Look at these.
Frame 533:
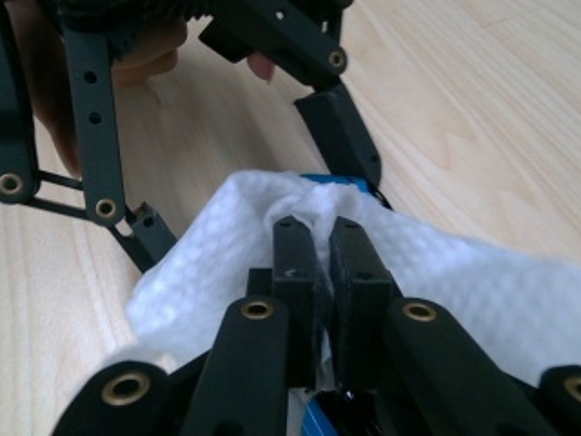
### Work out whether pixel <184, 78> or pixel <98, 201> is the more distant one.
pixel <184, 78>

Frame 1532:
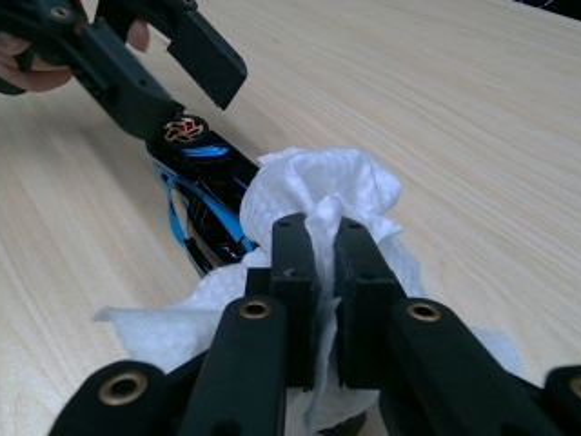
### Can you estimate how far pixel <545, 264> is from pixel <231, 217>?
6.4 in

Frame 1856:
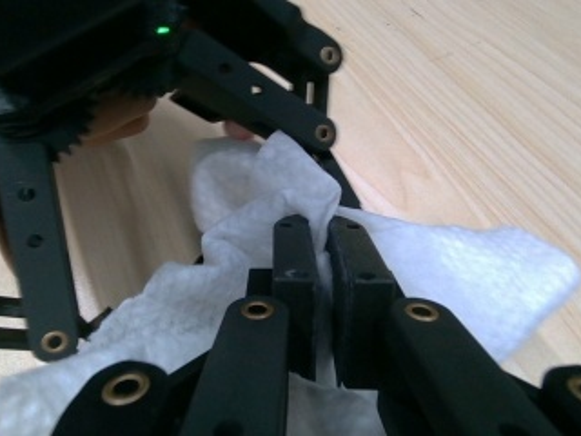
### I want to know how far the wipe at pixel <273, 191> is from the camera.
3.7 in

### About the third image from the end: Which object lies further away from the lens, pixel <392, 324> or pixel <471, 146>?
pixel <471, 146>

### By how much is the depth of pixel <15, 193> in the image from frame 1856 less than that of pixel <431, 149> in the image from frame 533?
4.0 in

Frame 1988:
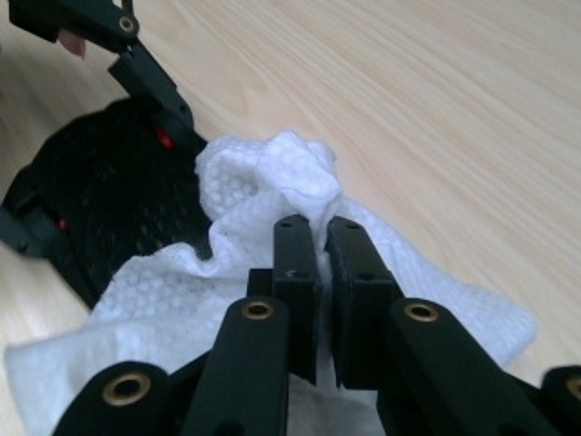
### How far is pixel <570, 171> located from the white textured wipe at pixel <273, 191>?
7.3 in

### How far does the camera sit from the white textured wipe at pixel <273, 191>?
4.0 in

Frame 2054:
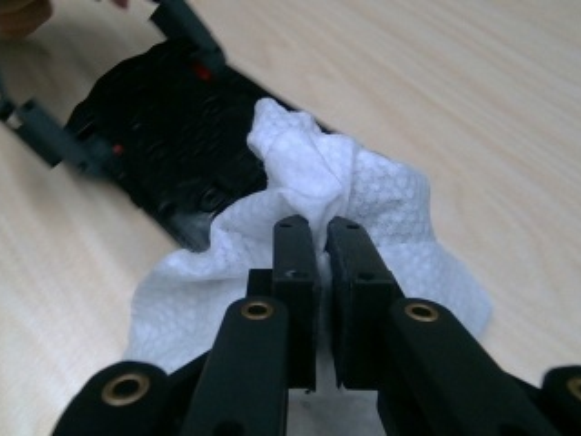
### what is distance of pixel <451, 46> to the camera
9.6 in

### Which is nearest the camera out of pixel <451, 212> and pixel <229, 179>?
pixel <229, 179>

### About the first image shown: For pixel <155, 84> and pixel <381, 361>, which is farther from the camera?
pixel <155, 84>

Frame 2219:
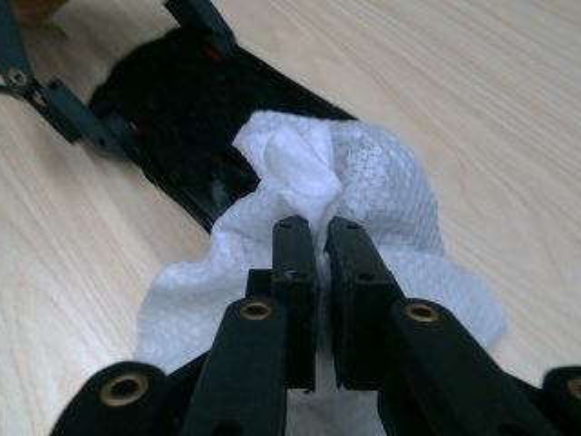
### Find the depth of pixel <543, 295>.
6.1 in

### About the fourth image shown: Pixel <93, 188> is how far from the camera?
5.5 in

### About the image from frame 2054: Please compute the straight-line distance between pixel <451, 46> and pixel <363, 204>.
6.9 in

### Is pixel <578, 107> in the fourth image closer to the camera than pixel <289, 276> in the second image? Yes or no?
no

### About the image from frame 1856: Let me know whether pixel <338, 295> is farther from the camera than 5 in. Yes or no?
no

